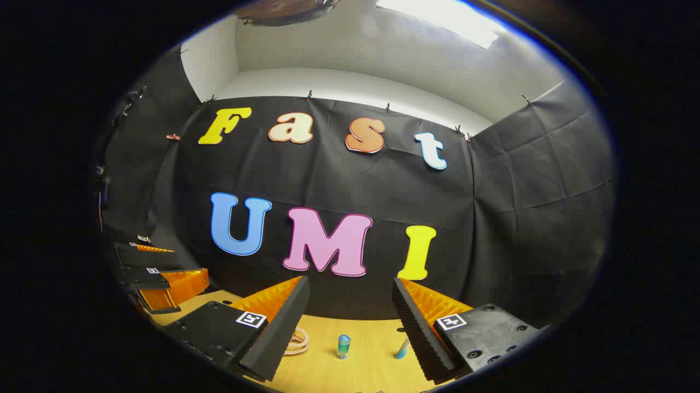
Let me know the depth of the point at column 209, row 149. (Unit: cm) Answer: approx. 64.6 centimetres
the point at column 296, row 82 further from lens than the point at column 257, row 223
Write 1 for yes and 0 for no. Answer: 1
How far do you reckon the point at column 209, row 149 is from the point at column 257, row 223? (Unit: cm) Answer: approx. 53.9 centimetres
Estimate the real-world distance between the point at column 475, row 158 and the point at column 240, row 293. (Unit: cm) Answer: approx. 173.4 centimetres
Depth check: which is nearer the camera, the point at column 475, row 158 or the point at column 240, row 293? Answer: the point at column 240, row 293
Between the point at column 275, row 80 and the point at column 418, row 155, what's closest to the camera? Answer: the point at column 418, row 155
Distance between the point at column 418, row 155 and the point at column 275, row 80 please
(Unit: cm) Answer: approx. 215.9 centimetres
